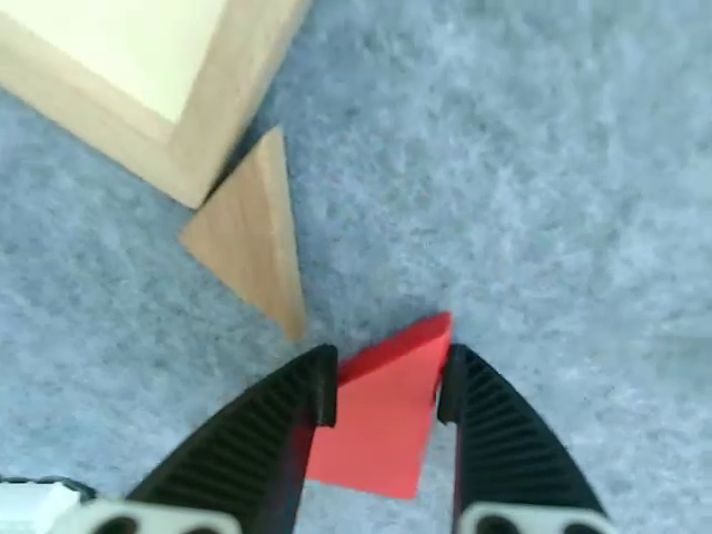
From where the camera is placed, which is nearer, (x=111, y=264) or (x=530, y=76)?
(x=530, y=76)

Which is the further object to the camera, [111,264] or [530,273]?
[111,264]

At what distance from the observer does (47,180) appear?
4.51 inches

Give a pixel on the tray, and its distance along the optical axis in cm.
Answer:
(218, 111), 8.7 cm

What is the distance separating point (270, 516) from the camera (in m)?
0.08

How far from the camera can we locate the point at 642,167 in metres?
0.09

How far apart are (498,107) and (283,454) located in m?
0.07

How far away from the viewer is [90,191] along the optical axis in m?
0.11

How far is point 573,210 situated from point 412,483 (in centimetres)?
8.7

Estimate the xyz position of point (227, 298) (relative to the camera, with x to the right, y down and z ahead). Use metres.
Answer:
(-0.035, 0.008, 0.125)

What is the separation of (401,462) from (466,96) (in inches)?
3.67

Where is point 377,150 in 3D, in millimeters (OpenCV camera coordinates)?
(2, -22, 95)

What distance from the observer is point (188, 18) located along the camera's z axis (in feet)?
0.28

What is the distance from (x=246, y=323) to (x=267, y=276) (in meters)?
0.03

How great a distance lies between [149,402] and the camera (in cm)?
15.7

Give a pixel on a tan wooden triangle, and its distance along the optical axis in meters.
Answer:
[250, 239], 0.100 meters

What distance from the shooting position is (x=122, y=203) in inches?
4.49

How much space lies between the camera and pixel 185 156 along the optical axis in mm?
93

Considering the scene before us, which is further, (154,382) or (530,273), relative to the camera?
(154,382)
